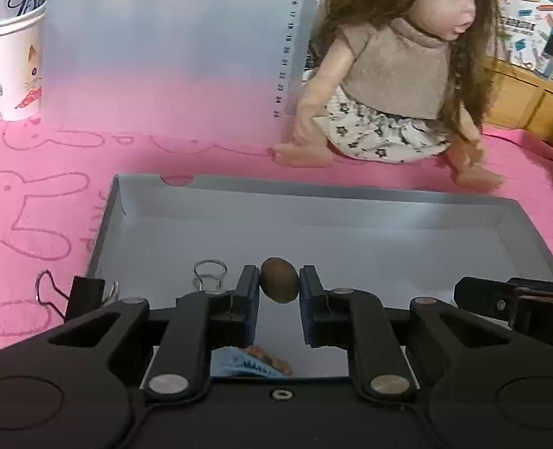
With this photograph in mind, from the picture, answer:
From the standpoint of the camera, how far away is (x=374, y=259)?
0.778 ft

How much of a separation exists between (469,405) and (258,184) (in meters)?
0.188

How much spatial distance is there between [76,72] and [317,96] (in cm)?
20.2

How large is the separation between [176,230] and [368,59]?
205 mm

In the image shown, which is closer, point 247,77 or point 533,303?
point 533,303

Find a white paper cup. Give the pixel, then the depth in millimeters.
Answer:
(13, 68), 234 millimeters

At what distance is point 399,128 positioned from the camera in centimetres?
32.8

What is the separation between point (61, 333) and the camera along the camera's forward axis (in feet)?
0.245

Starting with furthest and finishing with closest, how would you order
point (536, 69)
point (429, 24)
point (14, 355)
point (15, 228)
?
point (536, 69)
point (429, 24)
point (15, 228)
point (14, 355)

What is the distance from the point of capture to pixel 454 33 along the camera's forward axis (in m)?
0.246

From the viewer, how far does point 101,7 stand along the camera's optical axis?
0.240 metres

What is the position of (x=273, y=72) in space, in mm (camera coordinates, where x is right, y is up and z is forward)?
(-3, 120, 282)

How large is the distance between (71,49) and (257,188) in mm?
198

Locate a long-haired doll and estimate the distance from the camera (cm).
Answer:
(395, 68), 28.5 cm

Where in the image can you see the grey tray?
(526, 234)

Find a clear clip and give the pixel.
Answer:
(210, 275)

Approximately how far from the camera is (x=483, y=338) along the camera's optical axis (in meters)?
0.077

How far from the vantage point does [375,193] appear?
244 mm

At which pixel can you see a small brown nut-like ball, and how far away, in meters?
[279,280], 0.150 meters

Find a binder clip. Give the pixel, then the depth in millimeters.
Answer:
(86, 293), 151 millimeters

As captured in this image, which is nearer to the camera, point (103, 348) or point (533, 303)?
point (103, 348)

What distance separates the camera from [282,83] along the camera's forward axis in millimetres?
286

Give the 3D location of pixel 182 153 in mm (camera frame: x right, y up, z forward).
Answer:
(-74, 55, 285)
